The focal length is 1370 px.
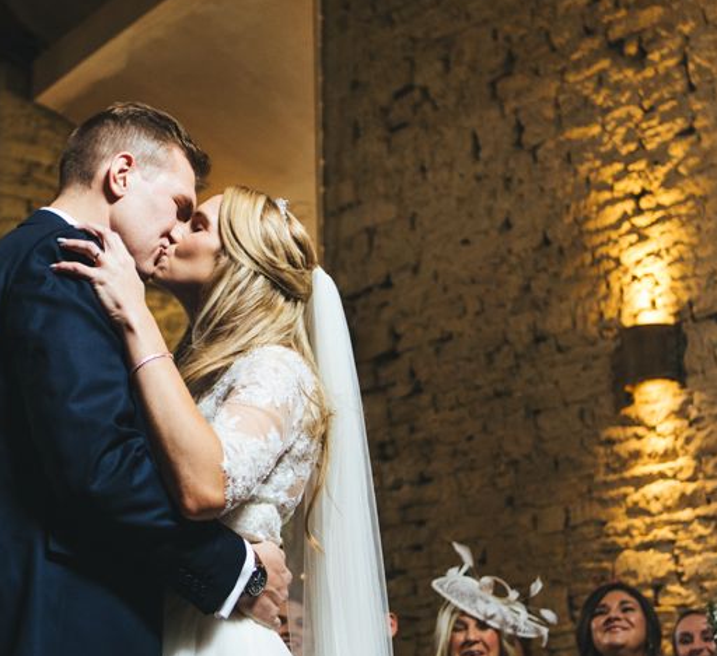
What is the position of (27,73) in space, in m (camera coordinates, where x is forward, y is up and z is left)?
(11.00, 2.03, 2.64)

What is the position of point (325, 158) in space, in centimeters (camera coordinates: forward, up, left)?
(822, 101, 20)

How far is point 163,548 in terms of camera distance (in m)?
2.05

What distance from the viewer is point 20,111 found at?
10.9m

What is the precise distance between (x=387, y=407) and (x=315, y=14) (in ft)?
8.73

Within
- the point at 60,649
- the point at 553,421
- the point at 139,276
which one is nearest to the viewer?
the point at 60,649

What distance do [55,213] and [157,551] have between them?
602 mm

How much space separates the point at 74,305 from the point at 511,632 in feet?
11.2

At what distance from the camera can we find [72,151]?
2.37 meters

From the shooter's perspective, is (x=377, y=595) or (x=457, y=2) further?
(x=457, y=2)

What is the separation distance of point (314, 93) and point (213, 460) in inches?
269

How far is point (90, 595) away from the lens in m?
2.02

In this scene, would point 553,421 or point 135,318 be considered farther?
point 553,421

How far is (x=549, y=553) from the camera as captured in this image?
6363 mm

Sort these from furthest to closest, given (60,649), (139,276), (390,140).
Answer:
1. (390,140)
2. (139,276)
3. (60,649)

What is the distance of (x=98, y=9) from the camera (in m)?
10.1

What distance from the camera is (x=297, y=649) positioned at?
267 cm

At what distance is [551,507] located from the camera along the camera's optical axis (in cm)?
643

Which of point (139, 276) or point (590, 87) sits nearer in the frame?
point (139, 276)

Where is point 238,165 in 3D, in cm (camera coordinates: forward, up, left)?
(1027, 121, 89)

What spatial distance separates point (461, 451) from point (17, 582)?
5.05m

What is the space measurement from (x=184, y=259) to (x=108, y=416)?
2.13 ft

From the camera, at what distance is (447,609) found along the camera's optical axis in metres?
5.16
